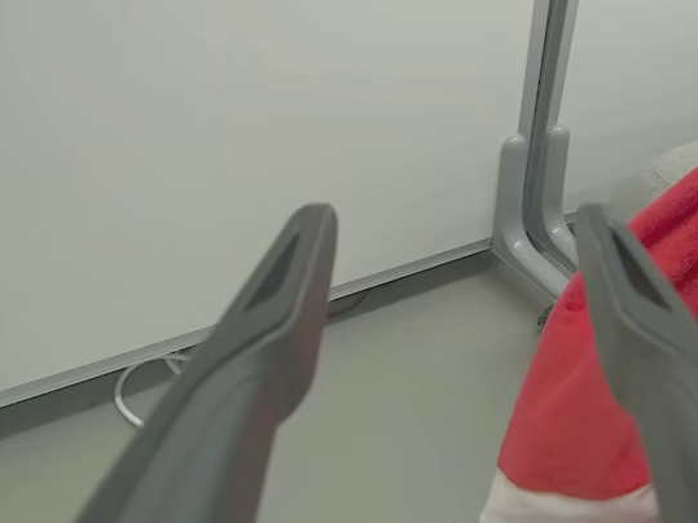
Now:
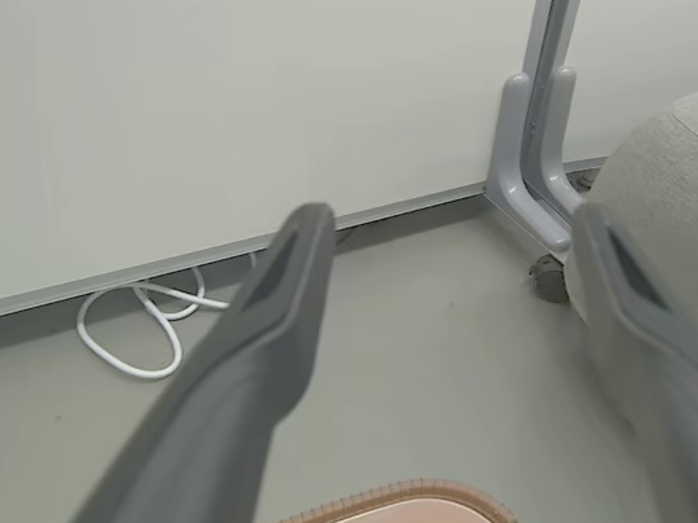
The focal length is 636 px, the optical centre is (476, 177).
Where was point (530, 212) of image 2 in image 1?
[535, 264]
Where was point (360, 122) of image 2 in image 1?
[369, 191]
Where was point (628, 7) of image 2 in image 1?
[613, 66]
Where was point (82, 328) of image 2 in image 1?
[119, 400]
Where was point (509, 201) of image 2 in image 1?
[514, 254]
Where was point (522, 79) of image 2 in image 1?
[518, 140]
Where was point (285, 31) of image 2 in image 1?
[296, 116]
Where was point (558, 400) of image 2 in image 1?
hidden
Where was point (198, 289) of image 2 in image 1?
hidden
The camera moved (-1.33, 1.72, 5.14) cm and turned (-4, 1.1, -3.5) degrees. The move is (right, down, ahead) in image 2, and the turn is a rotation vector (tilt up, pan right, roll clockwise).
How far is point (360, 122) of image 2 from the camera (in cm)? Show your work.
In image 1: (369, 191)
Lens distortion: small
Corrected for the turn = (369, 191) rotated by (4, -1.1, 3.5) degrees = (357, 140)
Shift in y = 140 − 122 = 18 px
Pixels from centre = 140 − 177 = -37 px
Depth = (focal length × move down − pixels from centre × move ahead) / shift = (636 × 1.72 − (-37) × 5.14) / 18 = (1093.92 − (-190.18)) / 18 = 1284.1 / 18 = 71.3 cm
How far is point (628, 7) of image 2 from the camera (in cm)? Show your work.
In image 1: (613, 66)
Lens distortion: small
Corrected for the turn = (613, 66) rotated by (4, -1.1, 3.5) degrees = (610, 29)
Shift in y = 29 − 7 = 22 px
Pixels from centre = 29 − 177 = -148 px
Depth = (focal length × move down − pixels from centre × move ahead) / shift = (636 × 1.72 − (-148) × 5.14) / 22 = (1093.92 − (-760.72)) / 22 = 1854.64 / 22 = 84.3 cm
